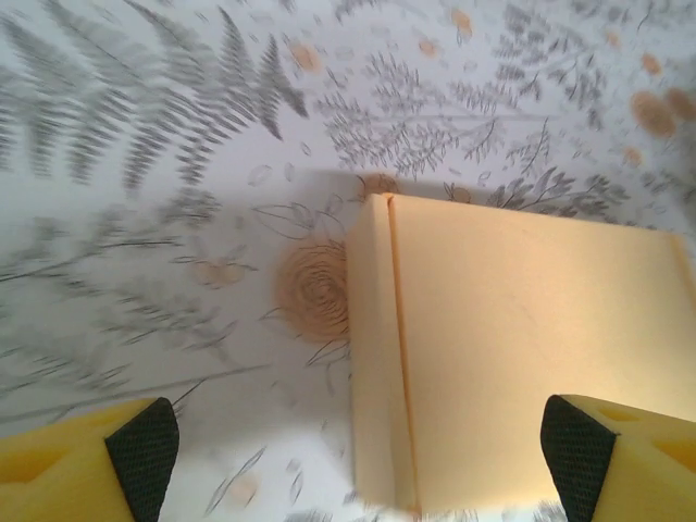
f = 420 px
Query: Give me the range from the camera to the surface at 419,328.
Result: around 0.137 meters
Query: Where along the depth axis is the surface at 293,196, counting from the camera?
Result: around 0.185 meters
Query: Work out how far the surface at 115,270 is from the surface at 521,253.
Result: around 0.150 meters
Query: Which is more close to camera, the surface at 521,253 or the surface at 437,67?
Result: the surface at 521,253
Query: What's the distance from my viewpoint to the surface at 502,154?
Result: around 0.236 meters
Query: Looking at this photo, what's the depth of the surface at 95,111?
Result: around 0.170 meters
